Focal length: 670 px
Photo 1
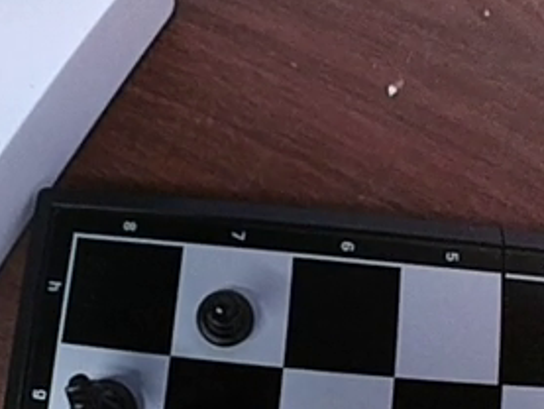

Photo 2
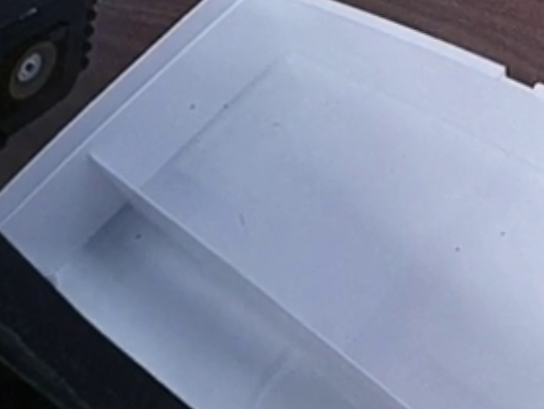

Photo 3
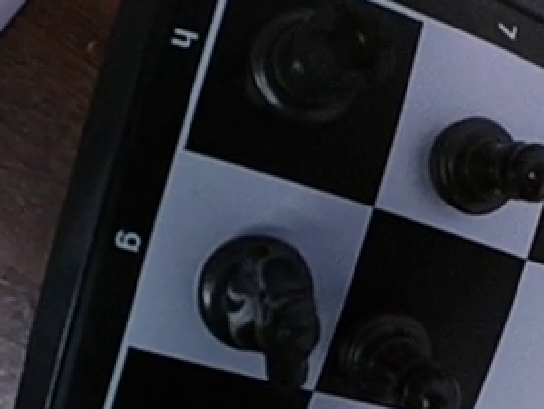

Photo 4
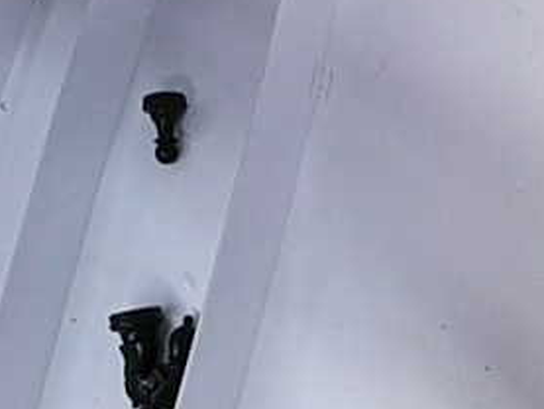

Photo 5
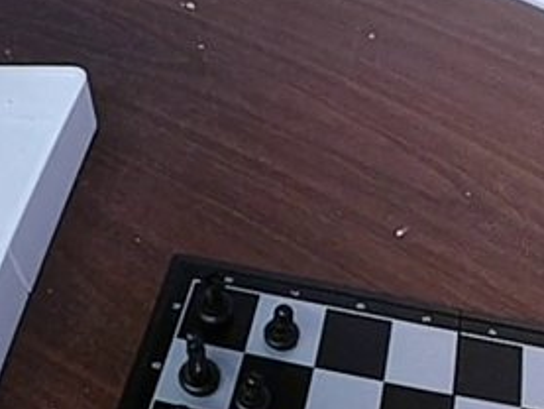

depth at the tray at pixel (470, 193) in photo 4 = 182 millimeters
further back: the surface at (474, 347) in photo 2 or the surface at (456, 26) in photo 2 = the surface at (456, 26) in photo 2
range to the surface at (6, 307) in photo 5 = 295 millimeters
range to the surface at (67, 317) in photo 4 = 232 millimeters
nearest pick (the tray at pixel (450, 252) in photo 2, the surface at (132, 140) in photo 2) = the tray at pixel (450, 252) in photo 2
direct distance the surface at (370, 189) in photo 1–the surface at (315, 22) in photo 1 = 65 millimeters
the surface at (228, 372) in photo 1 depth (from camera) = 179 millimeters
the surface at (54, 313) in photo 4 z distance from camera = 230 millimeters
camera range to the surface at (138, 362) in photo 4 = 202 millimeters
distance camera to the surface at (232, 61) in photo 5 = 450 millimeters
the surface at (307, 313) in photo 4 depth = 193 millimeters
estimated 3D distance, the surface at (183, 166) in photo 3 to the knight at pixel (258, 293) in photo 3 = 24 millimeters
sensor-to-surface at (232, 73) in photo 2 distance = 288 millimeters
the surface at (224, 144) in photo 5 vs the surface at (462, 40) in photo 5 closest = the surface at (224, 144) in photo 5
